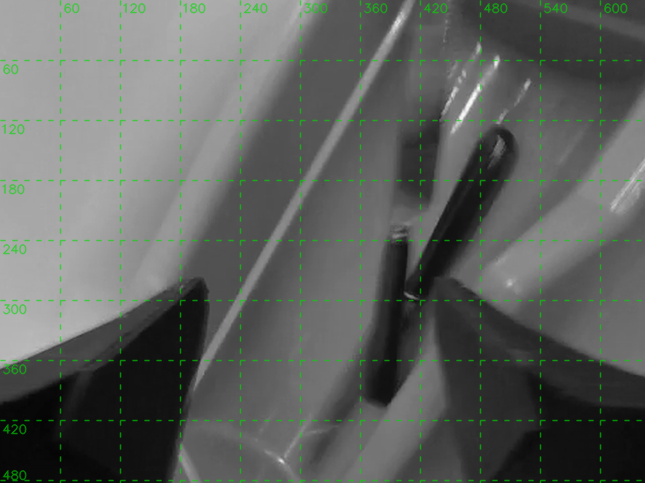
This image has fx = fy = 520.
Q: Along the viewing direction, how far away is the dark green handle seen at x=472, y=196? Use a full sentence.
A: In this image, the depth of the dark green handle seen at x=472, y=196 is roughly 21 centimeters.
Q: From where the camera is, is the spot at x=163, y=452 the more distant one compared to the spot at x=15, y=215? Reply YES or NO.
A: NO.
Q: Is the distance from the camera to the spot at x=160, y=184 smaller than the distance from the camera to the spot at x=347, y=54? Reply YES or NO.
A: NO.
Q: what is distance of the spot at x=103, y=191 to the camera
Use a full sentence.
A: By my estimate, the spot at x=103, y=191 is 24 centimeters from the camera.
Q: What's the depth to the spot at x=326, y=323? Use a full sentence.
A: The distance between the lens and the spot at x=326, y=323 is 25 centimeters.
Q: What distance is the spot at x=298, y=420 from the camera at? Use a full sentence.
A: From the lens, the spot at x=298, y=420 is about 26 centimeters away.
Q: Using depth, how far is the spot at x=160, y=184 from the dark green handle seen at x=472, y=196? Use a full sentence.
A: The segment joining the spot at x=160, y=184 and the dark green handle seen at x=472, y=196 has a length of 15 centimeters.
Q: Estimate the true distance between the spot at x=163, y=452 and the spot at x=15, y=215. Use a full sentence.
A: Between the spot at x=163, y=452 and the spot at x=15, y=215, the distance is 15 centimeters.
